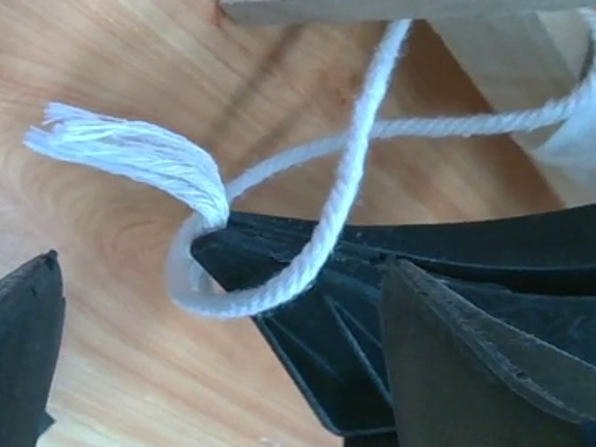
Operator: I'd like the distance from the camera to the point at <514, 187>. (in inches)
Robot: The estimated depth of the point at <514, 187> from the camera is 16.6 in.
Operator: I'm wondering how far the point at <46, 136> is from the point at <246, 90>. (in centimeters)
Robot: In the real scene, the point at <246, 90> and the point at <46, 136> are separated by 13.0 cm, point to point.
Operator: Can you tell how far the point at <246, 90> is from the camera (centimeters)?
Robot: The depth of the point at <246, 90> is 28.9 cm.
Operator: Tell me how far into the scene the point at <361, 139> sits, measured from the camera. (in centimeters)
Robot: The range from the camera to the point at <361, 139> is 20.3 cm.
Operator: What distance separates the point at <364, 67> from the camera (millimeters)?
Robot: The point at <364, 67> has a depth from the camera of 328 mm.
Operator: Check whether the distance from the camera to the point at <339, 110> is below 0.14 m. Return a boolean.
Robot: False
